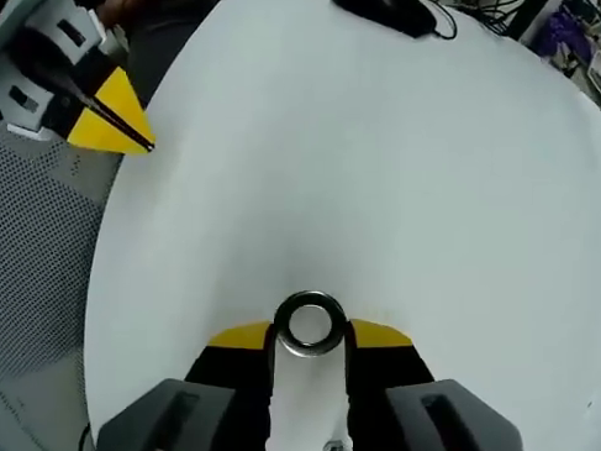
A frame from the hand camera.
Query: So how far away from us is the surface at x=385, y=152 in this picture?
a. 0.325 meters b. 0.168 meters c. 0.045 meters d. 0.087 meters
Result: b
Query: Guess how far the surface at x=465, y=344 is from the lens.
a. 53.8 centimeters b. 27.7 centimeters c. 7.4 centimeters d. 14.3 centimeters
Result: d
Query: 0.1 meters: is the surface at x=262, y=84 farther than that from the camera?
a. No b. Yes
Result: b
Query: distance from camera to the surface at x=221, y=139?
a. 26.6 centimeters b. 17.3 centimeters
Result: b
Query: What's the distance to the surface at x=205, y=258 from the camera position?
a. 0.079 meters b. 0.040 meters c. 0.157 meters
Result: c
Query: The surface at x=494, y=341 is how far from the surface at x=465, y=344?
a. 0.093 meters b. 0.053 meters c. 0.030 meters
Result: c
